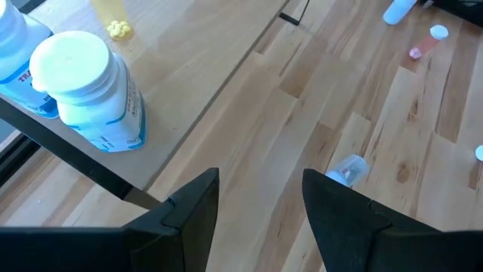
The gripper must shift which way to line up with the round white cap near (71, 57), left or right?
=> For the round white cap near (71, 57), it's left.
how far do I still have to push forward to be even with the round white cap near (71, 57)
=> 32 mm or so.
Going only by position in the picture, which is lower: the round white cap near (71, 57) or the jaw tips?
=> The jaw tips are lower in the picture.
